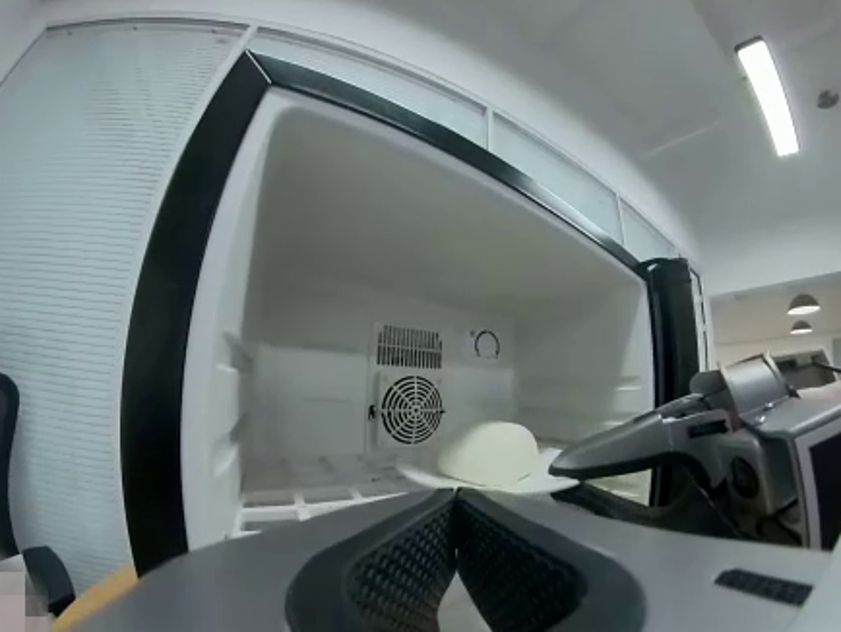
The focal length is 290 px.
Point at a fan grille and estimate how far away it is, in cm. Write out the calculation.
Location: (409, 402)
Opposite edges: (411, 377), (411, 444)
Apparent span = 444 - 377 = 67 px
Real span ~ 7.7 cm
Depth = focal length * real span / apparent span = 290 * 7.7 / 67 = 33.3 cm
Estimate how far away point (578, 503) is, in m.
0.156
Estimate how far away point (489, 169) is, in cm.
15.4
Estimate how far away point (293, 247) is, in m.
0.197
